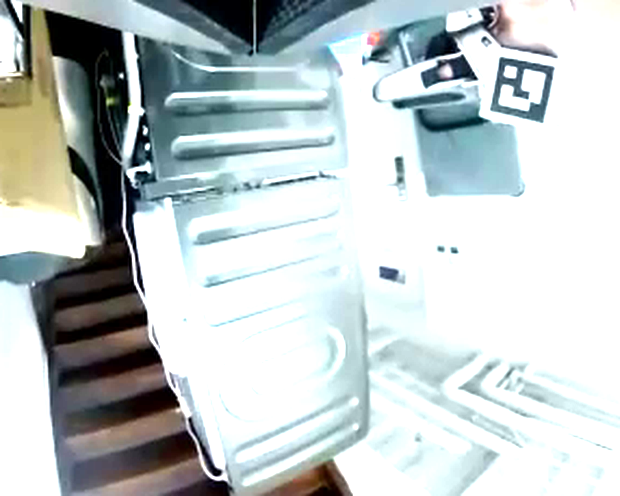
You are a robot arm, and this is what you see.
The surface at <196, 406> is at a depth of 0.8 m.
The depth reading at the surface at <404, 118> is 2.3 m.
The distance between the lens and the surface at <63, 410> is 1.4 m.
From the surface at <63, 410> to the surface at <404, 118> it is 2.9 m.
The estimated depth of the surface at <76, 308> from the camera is 1.7 m.
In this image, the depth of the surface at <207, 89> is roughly 0.6 m.
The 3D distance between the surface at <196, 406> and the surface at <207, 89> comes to 0.8 m.
